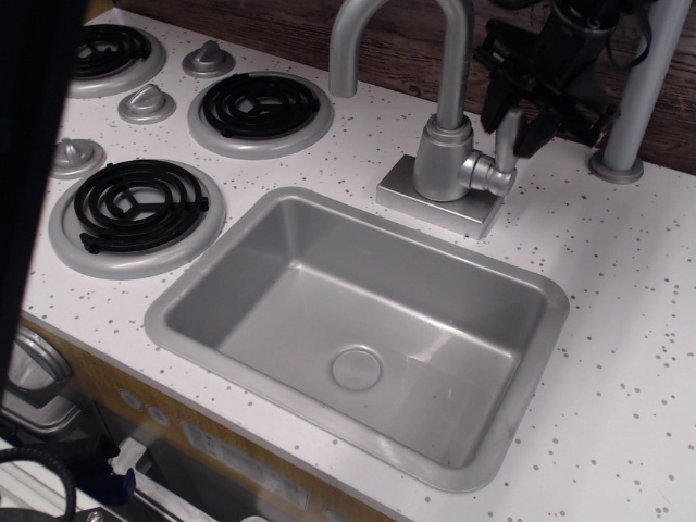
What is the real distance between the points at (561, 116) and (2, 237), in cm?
35.2
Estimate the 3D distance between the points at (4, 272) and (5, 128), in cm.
3.5
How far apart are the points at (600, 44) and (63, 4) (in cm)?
35.7
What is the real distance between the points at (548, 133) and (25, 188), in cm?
35.3
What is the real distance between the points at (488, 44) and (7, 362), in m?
0.36
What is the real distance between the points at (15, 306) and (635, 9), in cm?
35.2
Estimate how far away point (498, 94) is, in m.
0.44
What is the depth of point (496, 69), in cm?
44.0
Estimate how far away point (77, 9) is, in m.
0.13
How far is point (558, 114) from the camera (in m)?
0.42
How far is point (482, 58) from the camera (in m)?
0.44
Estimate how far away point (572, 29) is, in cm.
37.1
